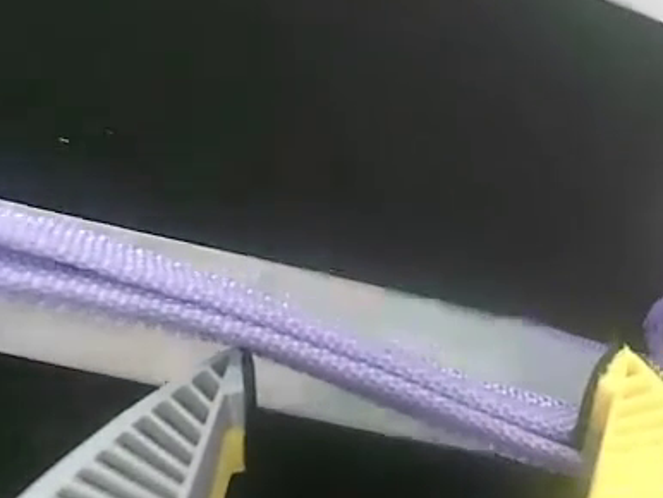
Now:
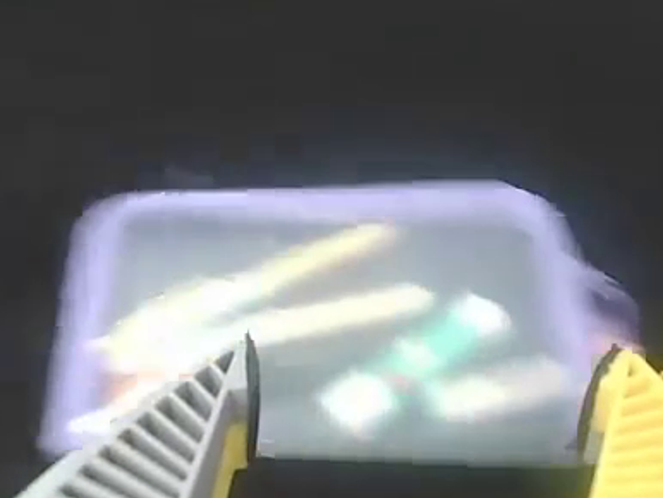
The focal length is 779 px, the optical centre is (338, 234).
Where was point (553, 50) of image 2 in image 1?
out of view
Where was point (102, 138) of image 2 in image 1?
out of view
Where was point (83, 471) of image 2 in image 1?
on the gripper
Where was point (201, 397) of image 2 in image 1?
on the gripper
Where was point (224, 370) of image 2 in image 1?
on the gripper
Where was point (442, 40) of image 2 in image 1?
out of view
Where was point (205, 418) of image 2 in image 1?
on the gripper
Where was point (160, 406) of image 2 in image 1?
on the gripper
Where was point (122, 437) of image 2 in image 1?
on the gripper
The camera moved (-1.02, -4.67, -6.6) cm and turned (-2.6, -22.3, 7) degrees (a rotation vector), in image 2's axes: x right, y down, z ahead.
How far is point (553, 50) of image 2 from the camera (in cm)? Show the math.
In image 1: out of view, so can't triangulate
Depth by eye ≈ 45.0 cm
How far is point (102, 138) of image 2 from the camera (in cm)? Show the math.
In image 1: out of view, so can't triangulate
Depth by eye ≈ 41.5 cm
